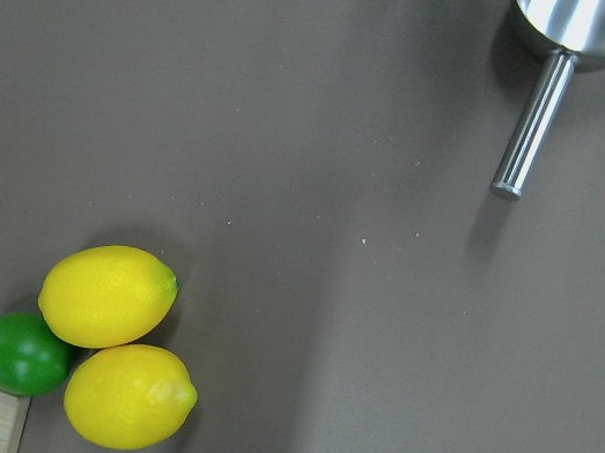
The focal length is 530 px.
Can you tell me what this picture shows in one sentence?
Two yellow lemons and a round green object sit at the lower left of a dark grey surface, with a shiny metal utensil with a handle at the upper right.
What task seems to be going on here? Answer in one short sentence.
No task is clearly under way; some items are just resting on a surface.
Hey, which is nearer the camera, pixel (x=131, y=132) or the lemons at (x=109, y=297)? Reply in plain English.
Of the lemons at (x=109, y=297) and pixel (x=131, y=132), the one nearer the lens is the lemons at (x=109, y=297).
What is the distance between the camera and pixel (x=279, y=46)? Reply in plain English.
Pixel (x=279, y=46) appears at a camera distance of 38.7 cm.
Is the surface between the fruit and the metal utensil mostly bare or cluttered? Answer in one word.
Bare
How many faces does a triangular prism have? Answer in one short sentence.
A triangular prism has five faces.
